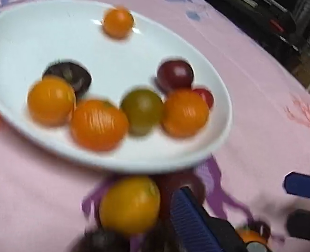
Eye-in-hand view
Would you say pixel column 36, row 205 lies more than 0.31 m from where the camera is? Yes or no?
no
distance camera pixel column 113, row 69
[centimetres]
30.0 cm
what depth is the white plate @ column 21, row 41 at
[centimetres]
26.8 cm
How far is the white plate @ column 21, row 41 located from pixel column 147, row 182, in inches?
8.0 in
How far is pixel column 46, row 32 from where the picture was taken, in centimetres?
29.6 cm
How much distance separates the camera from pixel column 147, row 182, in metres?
0.181 m
